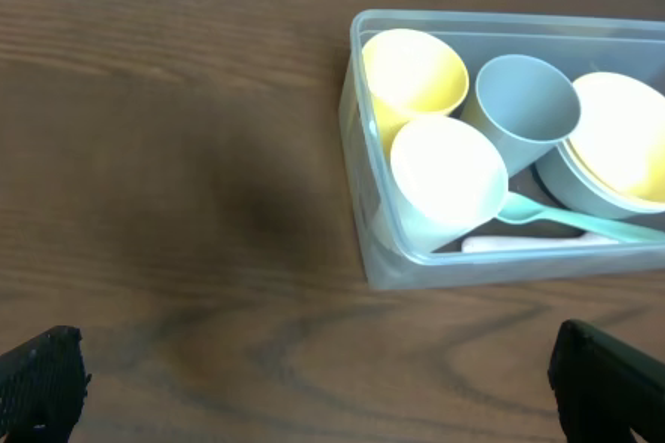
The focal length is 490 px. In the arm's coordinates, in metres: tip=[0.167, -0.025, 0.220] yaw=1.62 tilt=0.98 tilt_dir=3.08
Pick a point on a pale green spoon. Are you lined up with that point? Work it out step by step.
Pale green spoon: pixel (524, 211)
Spot straight below the gripper: (236, 418)
Offset right in the image ~ 0.211 m
Offset up in the image ~ 0.150 m
Image right, in the arm's axes = (cos(yaw), sin(yaw)) = (cos(1.62), sin(1.62)) = (-0.049, 0.999)
Image up, in the arm's axes = (-sin(yaw), cos(yaw)) = (-0.999, -0.049)
Move = offset right * image right + offset up * image up = 0.211 * (-0.049, 0.999) + 0.150 * (-0.999, -0.049) = (-0.160, 0.203) m
New position = tip + move = (0.167, -0.025) + (-0.160, 0.203) = (0.007, 0.178) m
Length of the move = sqrt((-0.160)**2 + 0.203**2) = 0.258 m
Lined up (within 0.02 m)? 0.258 >= 0.02, so no
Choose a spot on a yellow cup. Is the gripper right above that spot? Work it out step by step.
Yellow cup: pixel (416, 74)
Spot straight below the gripper: (236, 418)
Offset right in the image ~ 0.109 m
Offset up in the image ~ 0.228 m
Image right, in the arm's axes = (cos(yaw), sin(yaw)) = (cos(1.62), sin(1.62)) = (-0.049, 0.999)
Image up, in the arm's axes = (-sin(yaw), cos(yaw)) = (-0.999, -0.049)
Move = offset right * image right + offset up * image up = 0.109 * (-0.049, 0.999) + 0.228 * (-0.999, -0.049) = (-0.233, 0.098) m
New position = tip + move = (0.167, -0.025) + (-0.233, 0.098) = (-0.066, 0.073) m
Length of the move = sqrt((-0.233)**2 + 0.098**2) = 0.253 m
Lined up (within 0.02 m)? 0.253 >= 0.02, so no
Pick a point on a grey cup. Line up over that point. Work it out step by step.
Grey cup: pixel (524, 100)
Spot straight below the gripper: (236, 418)
Offset right in the image ~ 0.192 m
Offset up in the image ~ 0.216 m
Image right, in the arm's axes = (cos(yaw), sin(yaw)) = (cos(1.62), sin(1.62)) = (-0.049, 0.999)
Image up, in the arm's axes = (-sin(yaw), cos(yaw)) = (-0.999, -0.049)
Move = offset right * image right + offset up * image up = 0.192 * (-0.049, 0.999) + 0.216 * (-0.999, -0.049) = (-0.225, 0.181) m
New position = tip + move = (0.167, -0.025) + (-0.225, 0.181) = (-0.058, 0.156) m
Length of the move = sqrt((-0.225)**2 + 0.181**2) = 0.289 m
Lined up already (within 0.02 m)? 0.289 >= 0.02, so no
